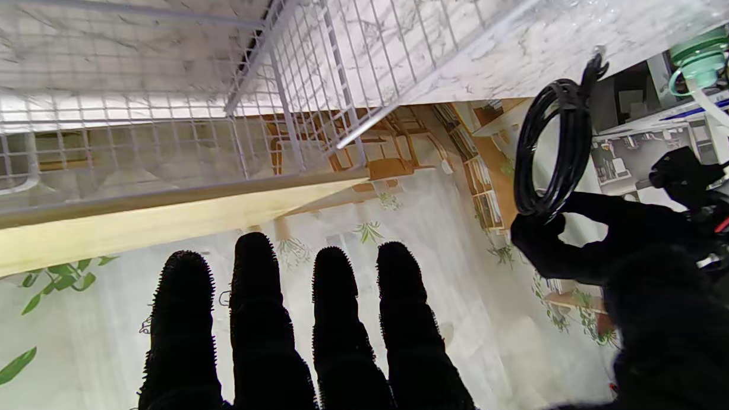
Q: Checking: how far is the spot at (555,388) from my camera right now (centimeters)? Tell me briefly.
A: The spot at (555,388) sits about 102.5 centimetres away.
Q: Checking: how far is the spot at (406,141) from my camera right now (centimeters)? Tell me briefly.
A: The spot at (406,141) sits about 99.8 centimetres away.
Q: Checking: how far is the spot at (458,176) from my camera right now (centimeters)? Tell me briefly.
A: The spot at (458,176) sits about 105.5 centimetres away.
